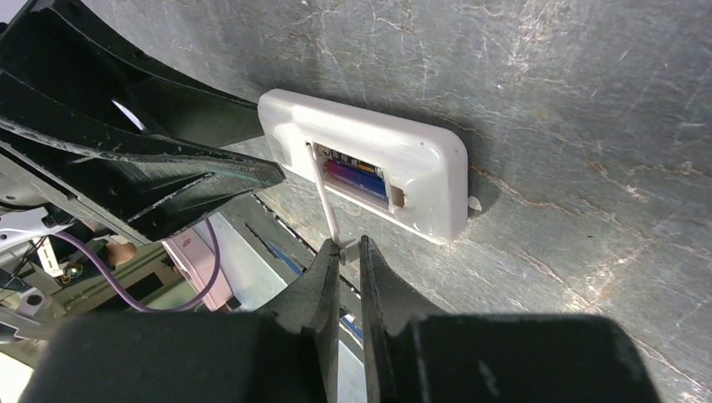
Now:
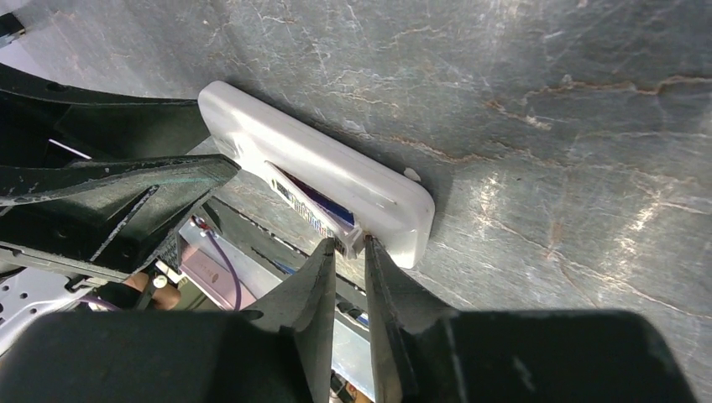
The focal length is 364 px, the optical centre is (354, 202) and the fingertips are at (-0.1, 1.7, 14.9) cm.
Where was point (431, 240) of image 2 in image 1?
[464, 266]
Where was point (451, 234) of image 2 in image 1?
[489, 266]
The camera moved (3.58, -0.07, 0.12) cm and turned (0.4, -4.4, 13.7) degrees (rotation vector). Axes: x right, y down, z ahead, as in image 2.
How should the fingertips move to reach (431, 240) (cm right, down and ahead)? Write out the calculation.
Match in image 1: (464, 266)
Lens distortion: small
Corrected for the turn = (464, 266) rotated by (-0.4, 4.4, -13.7) degrees = (508, 238)
Disparity in x = 508 - 431 = 77 px
Pixels from centre = 508 - 354 = 154 px
Depth = (focal length * move right - pixels from centre * move ahead) / disparity = (364 * 3.58 - 154 * 0.12) / 77 = (1303.12 - 18.48) / 77 = 1284.64 / 77 = 16.7 cm
Right of the camera = (x - centre x) * depth / focal length = (431 - 354) * 16.7 / 364 = 3.5 cm
Down from the camera = (y - centre y) * depth / focal length = (240 - 202) * 16.7 / 364 = 1.7 cm
From the fingertips = (right, down, depth) - fingertips = (3.5, 1.7, 16.7) - (-0.1, 1.7, 14.9) = (3.6, 0.0, 1.8) cm
Between the fingers? maybe
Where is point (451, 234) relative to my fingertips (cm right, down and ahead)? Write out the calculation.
Match in image 1: (489, 266)
Lens distortion: small
Corrected for the turn = (489, 266) rotated by (-0.4, 4.4, -13.7) degrees = (534, 232)
Disparity in x = 534 - 451 = 83 px
Pixels from centre = 534 - 354 = 180 px
Depth = (focal length * move right - pixels from centre * move ahead) / disparity = (364 * 3.58 - 180 * 0.12) / 83 = (1303.12 - 21.6) / 83 = 1281.52 / 83 = 15.4 cm
Right of the camera = (x - centre x) * depth / focal length = (451 - 354) * 15.4 / 364 = 4.1 cm
Down from the camera = (y - centre y) * depth / focal length = (234 - 202) * 15.4 / 364 = 1.4 cm
From the fingertips = (right, down, depth) - fingertips = (4.1, 1.4, 15.4) - (-0.1, 1.7, 14.9) = (4.2, -0.3, 0.5) cm
Between the fingers? maybe
